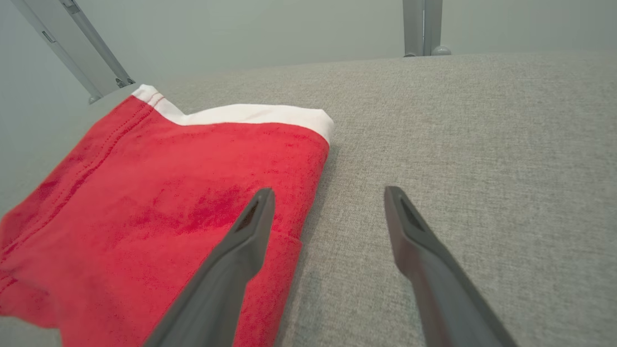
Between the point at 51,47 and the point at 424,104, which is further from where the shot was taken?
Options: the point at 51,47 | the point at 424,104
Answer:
the point at 51,47
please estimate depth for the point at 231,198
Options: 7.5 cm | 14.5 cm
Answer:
14.5 cm
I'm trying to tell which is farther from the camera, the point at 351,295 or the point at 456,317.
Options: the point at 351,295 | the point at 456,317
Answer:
the point at 351,295
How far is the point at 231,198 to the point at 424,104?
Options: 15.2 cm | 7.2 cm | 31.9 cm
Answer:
15.2 cm
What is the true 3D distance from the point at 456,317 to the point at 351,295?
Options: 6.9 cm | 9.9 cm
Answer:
6.9 cm
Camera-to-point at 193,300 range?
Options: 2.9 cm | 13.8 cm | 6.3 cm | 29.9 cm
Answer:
6.3 cm
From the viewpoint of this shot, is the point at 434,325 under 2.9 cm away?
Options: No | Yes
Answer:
No
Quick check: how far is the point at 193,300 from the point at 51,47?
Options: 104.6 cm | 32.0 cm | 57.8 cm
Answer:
104.6 cm
